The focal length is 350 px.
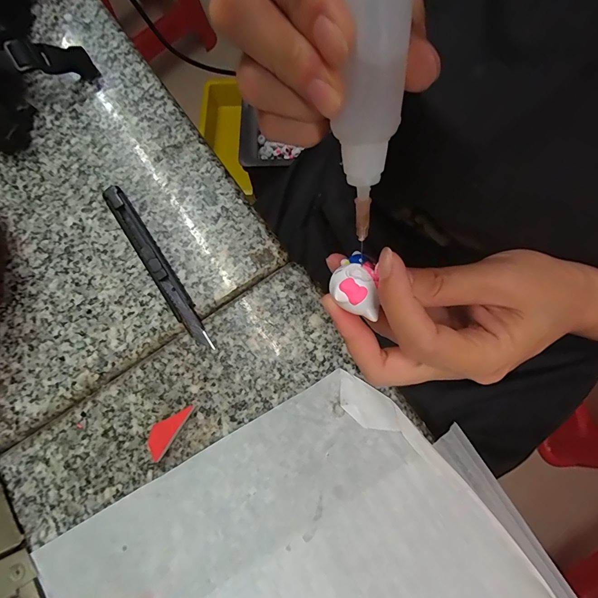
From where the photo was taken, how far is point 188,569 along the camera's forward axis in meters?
0.207

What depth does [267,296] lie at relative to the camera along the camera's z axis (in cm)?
25.2

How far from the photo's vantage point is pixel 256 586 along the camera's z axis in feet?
0.658

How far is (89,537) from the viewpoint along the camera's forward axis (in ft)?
0.690

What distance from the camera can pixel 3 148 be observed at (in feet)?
0.976

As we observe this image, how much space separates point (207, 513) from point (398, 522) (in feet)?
0.373

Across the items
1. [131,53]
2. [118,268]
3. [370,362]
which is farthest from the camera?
[131,53]

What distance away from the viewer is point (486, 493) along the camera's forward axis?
210 millimetres

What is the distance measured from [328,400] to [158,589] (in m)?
0.145

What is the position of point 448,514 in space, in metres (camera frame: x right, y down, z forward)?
(0.086, 0.124, 0.204)

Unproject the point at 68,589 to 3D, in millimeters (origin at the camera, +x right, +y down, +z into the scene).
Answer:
(-134, 169, 206)

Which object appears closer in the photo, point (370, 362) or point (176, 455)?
point (370, 362)

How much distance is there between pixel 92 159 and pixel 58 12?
0.615 ft

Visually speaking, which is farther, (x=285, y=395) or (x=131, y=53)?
(x=131, y=53)

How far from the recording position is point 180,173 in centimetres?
29.0

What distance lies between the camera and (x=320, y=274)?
1.084 ft

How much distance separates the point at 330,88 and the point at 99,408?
0.235 m

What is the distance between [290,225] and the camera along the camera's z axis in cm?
36.2

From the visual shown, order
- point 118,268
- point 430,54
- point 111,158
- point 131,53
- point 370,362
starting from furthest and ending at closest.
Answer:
point 131,53
point 111,158
point 118,268
point 370,362
point 430,54

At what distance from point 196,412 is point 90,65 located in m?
0.332

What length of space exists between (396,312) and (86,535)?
22.6 centimetres

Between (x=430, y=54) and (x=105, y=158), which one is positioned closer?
(x=430, y=54)

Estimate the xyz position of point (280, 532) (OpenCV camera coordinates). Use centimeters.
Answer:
(-1.1, 13.7, 20.8)
